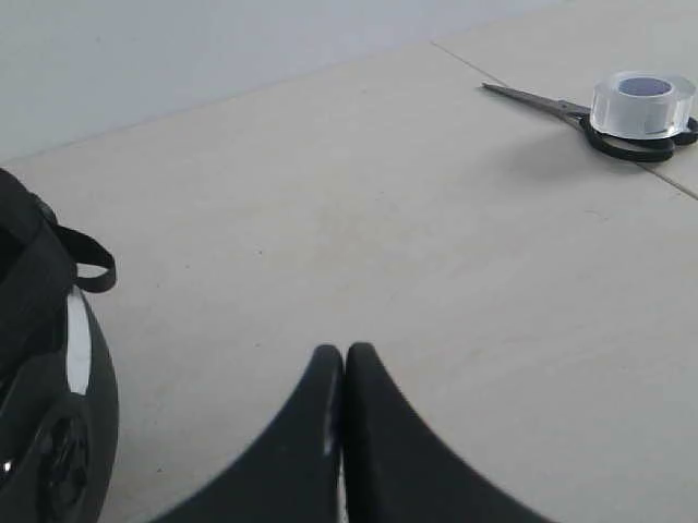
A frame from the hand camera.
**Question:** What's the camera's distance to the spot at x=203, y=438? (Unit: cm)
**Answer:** 29.9cm

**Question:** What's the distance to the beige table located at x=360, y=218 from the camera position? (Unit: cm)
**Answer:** 43.6cm

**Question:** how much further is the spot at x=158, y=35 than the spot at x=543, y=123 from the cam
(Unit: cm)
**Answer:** 8.7cm

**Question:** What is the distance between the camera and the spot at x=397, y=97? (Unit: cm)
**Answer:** 60.4cm

